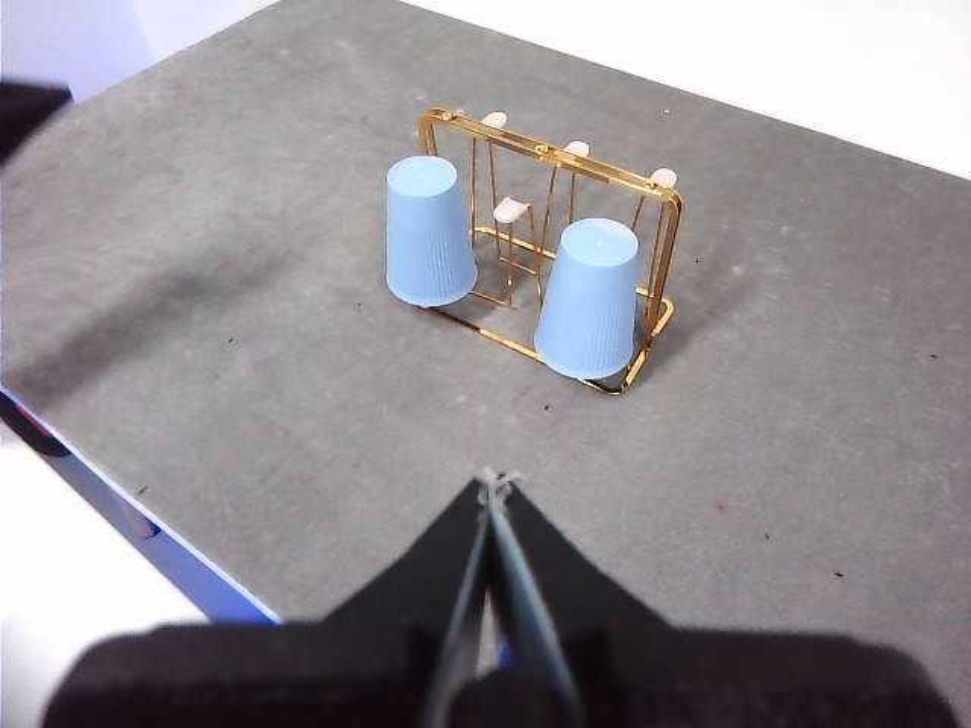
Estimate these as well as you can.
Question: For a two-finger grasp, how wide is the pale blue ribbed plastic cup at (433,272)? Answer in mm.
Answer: about 64 mm

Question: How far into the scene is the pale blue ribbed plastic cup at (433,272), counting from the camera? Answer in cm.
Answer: about 55.8 cm

